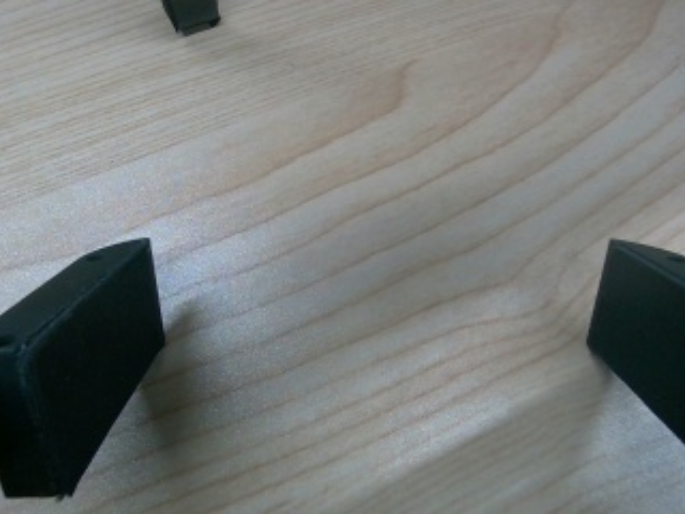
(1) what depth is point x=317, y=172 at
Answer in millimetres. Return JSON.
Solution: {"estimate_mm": 143}
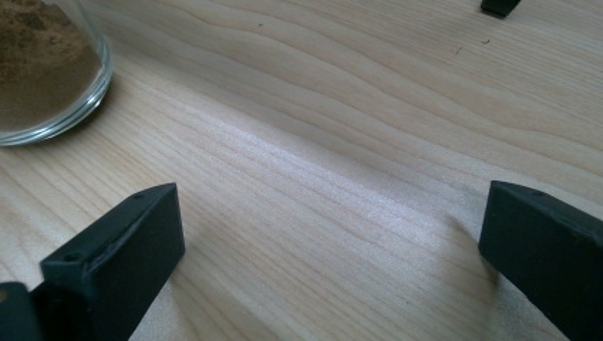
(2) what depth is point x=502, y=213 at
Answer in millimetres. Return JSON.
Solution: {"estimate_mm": 78}
